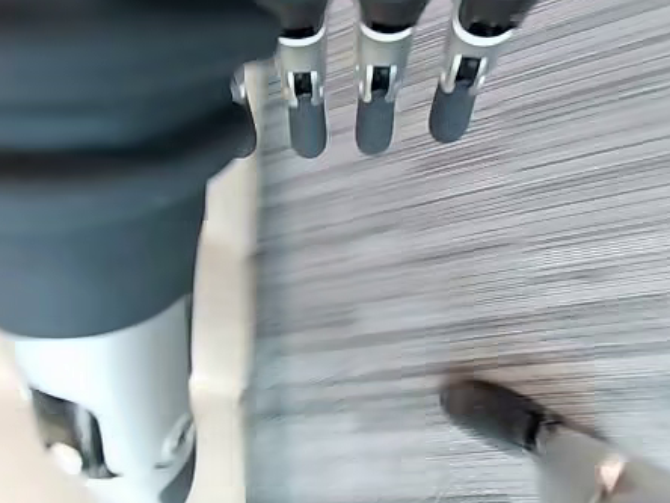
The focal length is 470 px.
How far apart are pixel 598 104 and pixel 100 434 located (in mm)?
699

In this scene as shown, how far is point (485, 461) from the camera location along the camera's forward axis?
1.928 ft

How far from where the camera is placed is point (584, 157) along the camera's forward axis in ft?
2.047

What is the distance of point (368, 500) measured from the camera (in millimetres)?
613

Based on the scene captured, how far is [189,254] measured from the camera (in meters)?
0.068

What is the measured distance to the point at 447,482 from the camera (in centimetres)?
59.4

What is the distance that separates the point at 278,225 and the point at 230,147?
67.9 centimetres

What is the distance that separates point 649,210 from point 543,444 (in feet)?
0.959

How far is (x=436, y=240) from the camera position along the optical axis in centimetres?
65.8

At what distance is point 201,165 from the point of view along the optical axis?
6.1 centimetres

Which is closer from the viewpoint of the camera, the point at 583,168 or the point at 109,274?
the point at 109,274

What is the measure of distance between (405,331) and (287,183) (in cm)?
29.3

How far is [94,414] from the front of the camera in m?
0.072

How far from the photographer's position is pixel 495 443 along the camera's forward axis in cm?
58.8

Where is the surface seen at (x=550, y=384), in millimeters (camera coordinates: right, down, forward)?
(245, 152, 583)

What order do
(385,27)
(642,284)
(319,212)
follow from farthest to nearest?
1. (319,212)
2. (642,284)
3. (385,27)

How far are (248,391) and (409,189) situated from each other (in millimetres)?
367

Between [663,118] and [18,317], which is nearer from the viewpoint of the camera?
[18,317]

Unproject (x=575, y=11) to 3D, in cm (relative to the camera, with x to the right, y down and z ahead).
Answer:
(31.8, -32.1, 66.9)

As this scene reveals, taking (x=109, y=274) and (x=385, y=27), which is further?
(x=385, y=27)

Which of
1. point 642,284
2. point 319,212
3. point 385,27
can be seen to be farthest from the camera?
point 319,212

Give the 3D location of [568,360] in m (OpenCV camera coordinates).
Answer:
(0.265, 0.124, 0.583)

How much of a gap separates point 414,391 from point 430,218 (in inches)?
9.07
